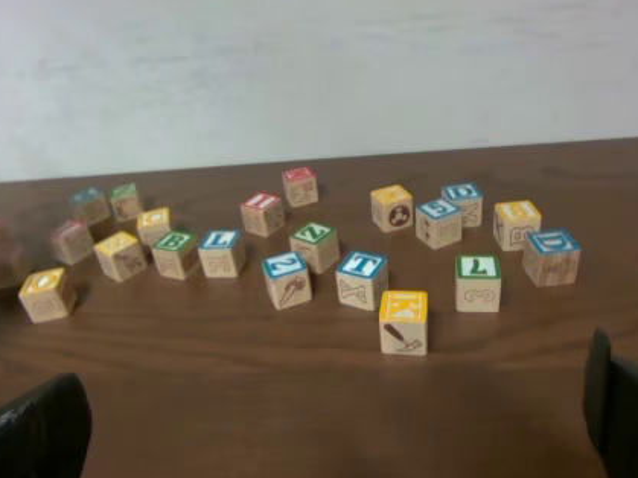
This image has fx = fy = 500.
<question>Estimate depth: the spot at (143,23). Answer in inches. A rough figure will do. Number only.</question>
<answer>22</answer>
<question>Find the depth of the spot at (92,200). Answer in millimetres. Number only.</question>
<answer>536</answer>
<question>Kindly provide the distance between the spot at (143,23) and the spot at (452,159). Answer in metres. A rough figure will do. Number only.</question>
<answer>0.39</answer>
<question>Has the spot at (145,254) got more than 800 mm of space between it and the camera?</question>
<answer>No.</answer>
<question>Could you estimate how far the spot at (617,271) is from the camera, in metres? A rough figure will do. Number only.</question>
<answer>0.37</answer>
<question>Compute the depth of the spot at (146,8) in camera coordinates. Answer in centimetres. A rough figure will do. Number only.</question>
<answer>55</answer>
